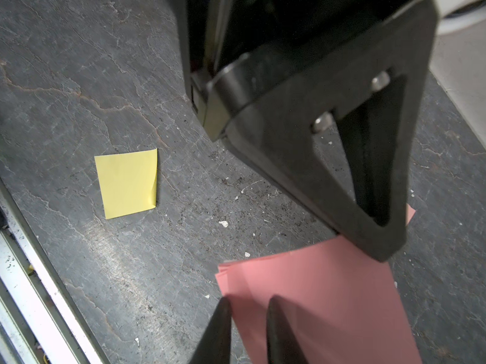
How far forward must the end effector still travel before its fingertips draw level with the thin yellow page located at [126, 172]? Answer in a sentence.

I'd say 19.3 cm.

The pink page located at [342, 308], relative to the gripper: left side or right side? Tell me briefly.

Right, no doubt.

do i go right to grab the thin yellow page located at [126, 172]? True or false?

False.

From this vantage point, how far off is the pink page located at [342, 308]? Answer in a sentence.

The depth is 8.9 cm.

